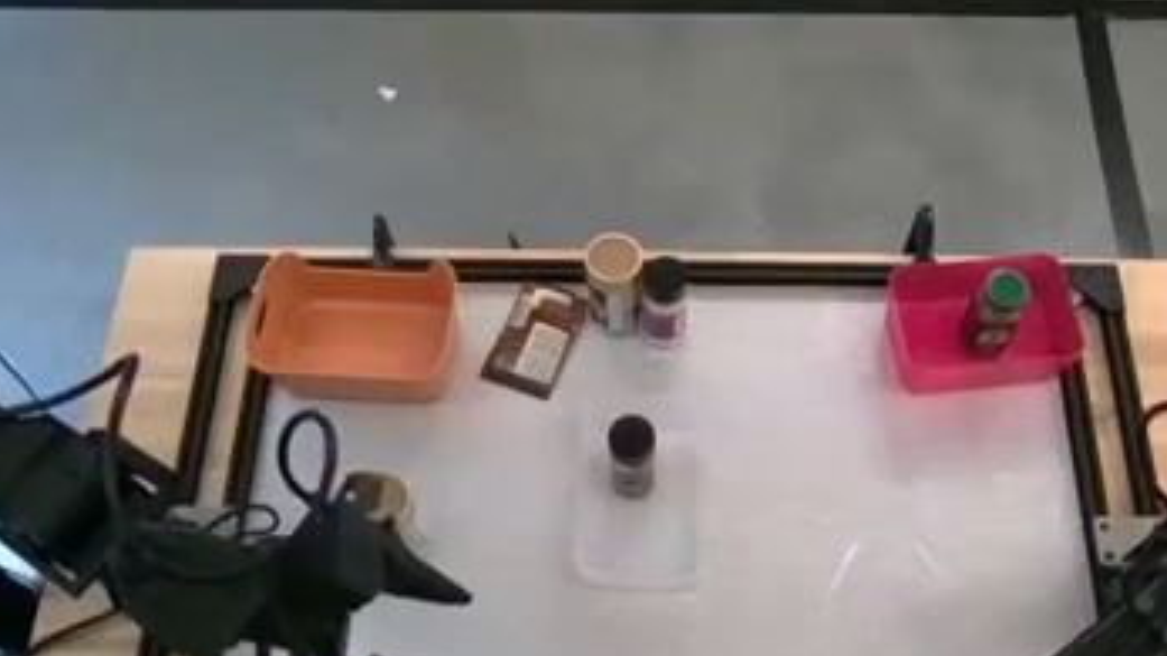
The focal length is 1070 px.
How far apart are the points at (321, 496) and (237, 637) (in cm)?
9.7
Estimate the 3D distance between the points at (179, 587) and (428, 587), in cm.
19.5
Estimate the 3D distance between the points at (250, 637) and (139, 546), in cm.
11.9
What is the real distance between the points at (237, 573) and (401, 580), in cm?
16.6
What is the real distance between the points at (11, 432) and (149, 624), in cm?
16.6
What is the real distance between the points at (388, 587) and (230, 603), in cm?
17.3
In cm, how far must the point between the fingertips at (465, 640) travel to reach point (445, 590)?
3.5
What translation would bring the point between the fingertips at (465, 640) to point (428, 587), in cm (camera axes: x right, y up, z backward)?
-2.4, 3.4, -0.3
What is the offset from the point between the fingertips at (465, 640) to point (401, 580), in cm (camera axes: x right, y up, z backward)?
-4.1, 3.9, 0.0
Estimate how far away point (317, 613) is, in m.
0.599
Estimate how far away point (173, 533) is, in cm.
52.2
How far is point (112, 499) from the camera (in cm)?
57.9
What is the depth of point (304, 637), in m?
0.622
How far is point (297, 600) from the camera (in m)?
0.589
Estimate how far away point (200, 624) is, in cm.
52.4
